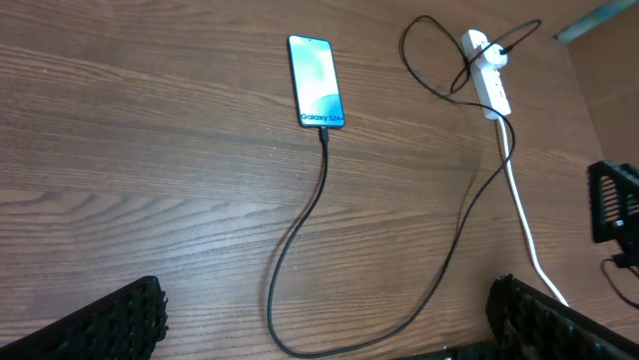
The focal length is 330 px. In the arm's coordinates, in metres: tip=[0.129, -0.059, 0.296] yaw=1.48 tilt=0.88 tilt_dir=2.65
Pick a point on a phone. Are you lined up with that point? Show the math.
Phone: at (320, 110)
Where the gripper would land if it went straight down: (197, 292)
Error right in the picture ≈ 0.144 m
Error up in the picture ≈ 0.261 m
Picture right, in the arm's axes = (cos(yaw), sin(yaw)) = (cos(1.48), sin(1.48)) = (0.091, 0.996)
Picture up, in the arm's axes = (-sin(yaw), cos(yaw)) = (-0.996, 0.091)
Move = error right · picture right + error up · picture up = 0.144 · (0.091, 0.996) + 0.261 · (-0.996, 0.091) = (-0.247, 0.167) m
Target = tip + move = (0.129, -0.059) + (-0.247, 0.167) = (-0.118, 0.108) m
Distance to move = √((-0.247)² + 0.167²) = 0.298 m
Lined up (within 0.02 m)? 0.298 ≥ 0.02, so no
